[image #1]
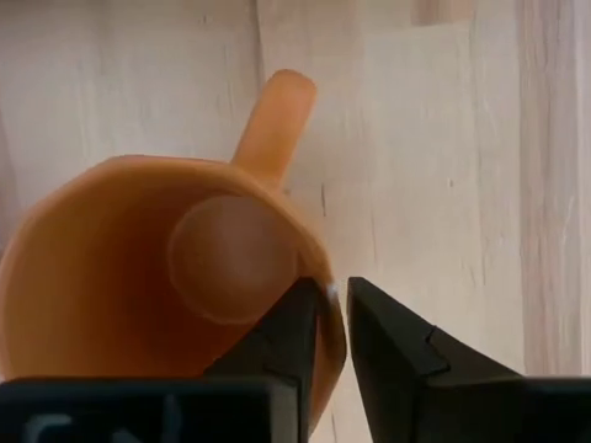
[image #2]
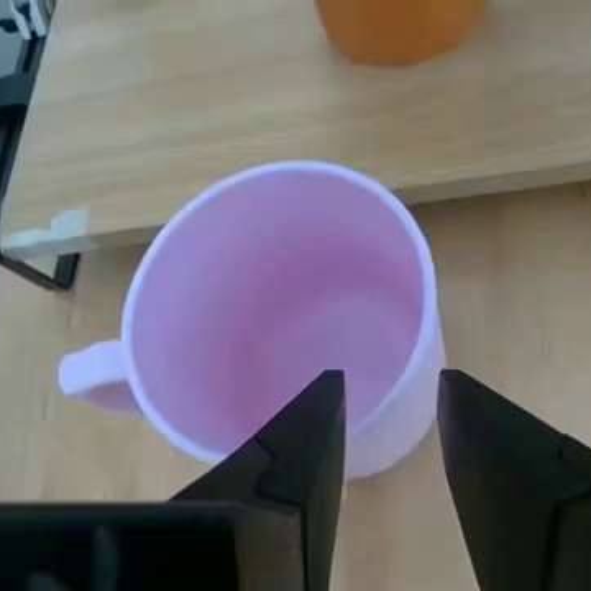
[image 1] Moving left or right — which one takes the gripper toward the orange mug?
Left.
